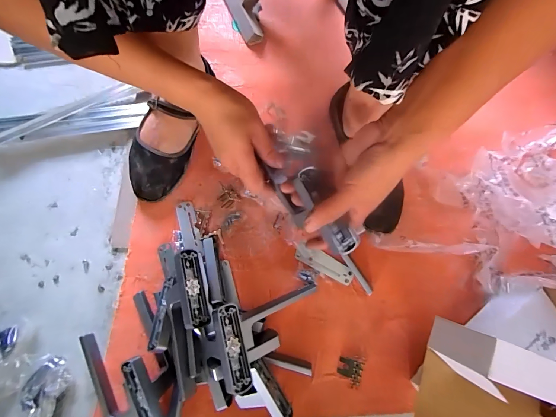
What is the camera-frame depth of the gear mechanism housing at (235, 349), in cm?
36.5
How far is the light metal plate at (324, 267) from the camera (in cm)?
46.3
